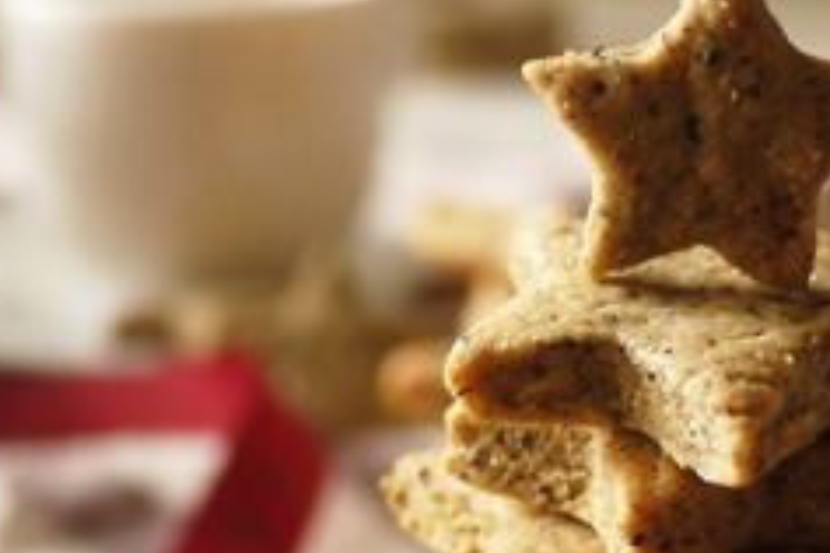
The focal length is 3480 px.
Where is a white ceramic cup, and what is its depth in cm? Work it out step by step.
Pixel: (201, 96)
Opposite edges: (29, 162), (404, 15)
Apparent span = √((404 - 29)² + (162 - 15)²) = 403 px
Actual span ≈ 7.6 cm
Distance = focal length · actual span / apparent span = 3480 · 7.6 / 403 = 65.6 cm
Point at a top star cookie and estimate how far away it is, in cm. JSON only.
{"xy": [716, 134], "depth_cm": 34.1}
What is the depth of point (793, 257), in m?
0.343
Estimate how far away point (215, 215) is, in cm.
66.2
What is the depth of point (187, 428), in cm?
62.2
